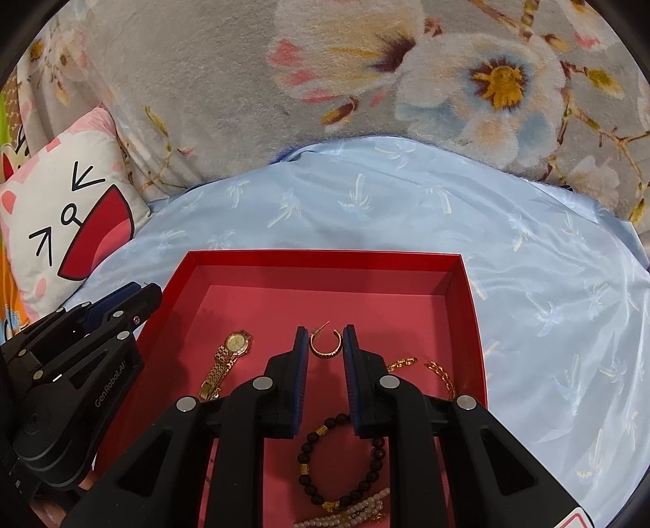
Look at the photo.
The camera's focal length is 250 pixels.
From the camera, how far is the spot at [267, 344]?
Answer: About 19.5 cm
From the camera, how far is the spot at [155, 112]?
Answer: About 26.6 cm
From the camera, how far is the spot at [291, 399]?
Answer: About 7.4 cm
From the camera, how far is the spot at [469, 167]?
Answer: About 23.6 cm
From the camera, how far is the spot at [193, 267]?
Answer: About 22.3 cm
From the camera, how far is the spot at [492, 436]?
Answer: About 4.9 cm
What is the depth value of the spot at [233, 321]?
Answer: About 21.4 cm
